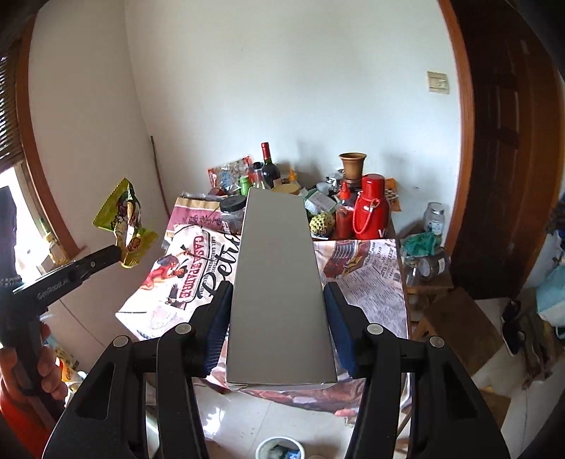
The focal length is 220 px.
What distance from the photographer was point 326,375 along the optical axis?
0.08 meters

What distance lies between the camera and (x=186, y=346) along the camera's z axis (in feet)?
0.22

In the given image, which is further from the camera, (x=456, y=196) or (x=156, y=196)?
(x=156, y=196)

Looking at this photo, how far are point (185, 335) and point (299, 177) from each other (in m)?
0.92

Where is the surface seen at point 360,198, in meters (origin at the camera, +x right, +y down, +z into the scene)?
(0.232, -0.097, 0.561)

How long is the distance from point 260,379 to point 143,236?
0.17m

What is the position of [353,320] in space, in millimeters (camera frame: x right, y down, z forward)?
(32, 36, 81)

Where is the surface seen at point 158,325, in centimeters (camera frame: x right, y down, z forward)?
(-30.9, 24.1, 47.6)

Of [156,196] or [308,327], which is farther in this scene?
[156,196]

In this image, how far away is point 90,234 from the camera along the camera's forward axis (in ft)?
2.46

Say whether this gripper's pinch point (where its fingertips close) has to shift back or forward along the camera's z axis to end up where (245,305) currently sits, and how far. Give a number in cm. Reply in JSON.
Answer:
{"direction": "back", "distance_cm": 2.7}

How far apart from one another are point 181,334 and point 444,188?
103.0 cm

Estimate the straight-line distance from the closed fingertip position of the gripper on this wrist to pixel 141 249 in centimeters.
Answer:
14.5

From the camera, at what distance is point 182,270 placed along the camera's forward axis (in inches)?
25.79

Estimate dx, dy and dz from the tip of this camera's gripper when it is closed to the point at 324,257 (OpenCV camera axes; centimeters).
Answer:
(13.4, 3.0, 47.0)

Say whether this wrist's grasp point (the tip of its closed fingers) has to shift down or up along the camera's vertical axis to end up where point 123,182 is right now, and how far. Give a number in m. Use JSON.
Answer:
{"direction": "up", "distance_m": 0.093}

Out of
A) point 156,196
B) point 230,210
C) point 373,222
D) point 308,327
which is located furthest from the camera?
point 156,196

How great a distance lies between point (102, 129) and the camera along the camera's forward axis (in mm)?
730

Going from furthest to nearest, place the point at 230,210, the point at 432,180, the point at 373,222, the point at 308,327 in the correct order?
the point at 432,180
the point at 230,210
the point at 373,222
the point at 308,327

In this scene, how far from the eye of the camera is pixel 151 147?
1061 mm

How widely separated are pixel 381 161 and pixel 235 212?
607 millimetres

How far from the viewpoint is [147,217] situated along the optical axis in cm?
108.3

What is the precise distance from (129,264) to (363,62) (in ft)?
2.94

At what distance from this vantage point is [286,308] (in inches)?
4.11

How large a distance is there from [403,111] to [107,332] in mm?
1656

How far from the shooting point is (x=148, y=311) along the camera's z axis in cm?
52.4

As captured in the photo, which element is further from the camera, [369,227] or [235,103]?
[235,103]
